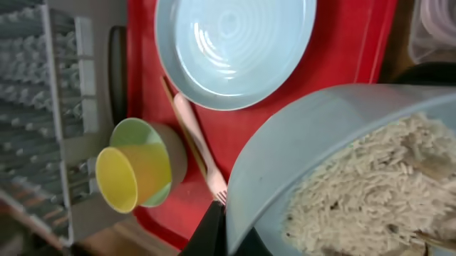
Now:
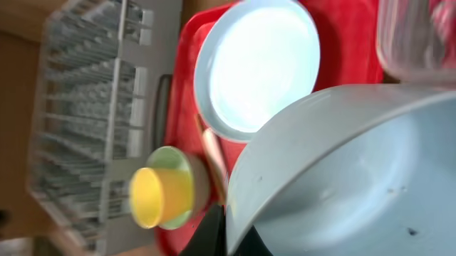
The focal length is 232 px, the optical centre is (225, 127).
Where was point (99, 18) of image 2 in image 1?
out of view
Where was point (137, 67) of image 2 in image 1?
[76, 17]
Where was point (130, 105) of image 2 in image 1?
[75, 67]
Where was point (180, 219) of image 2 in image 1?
[158, 194]
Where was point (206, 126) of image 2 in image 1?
[176, 91]
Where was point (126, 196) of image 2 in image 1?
[93, 176]
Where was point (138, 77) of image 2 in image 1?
[80, 31]
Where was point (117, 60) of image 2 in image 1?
[45, 7]
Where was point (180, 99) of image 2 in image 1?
[140, 57]
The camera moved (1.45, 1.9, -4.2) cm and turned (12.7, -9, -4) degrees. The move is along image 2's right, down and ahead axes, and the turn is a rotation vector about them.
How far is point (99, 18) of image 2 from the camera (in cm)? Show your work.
In image 1: out of view, so can't triangulate
Estimated depth ≈ 49.3 cm
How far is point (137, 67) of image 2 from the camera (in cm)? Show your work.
In image 1: (76, 17)
Lens distortion: small
Without the rotation = (76, 17) rotated by (-12.7, 9, 4) degrees = (137, 73)
Parallax in y = 73 - 67 = 6 px, too small to triangulate
Estimated depth ≈ 37.2 cm
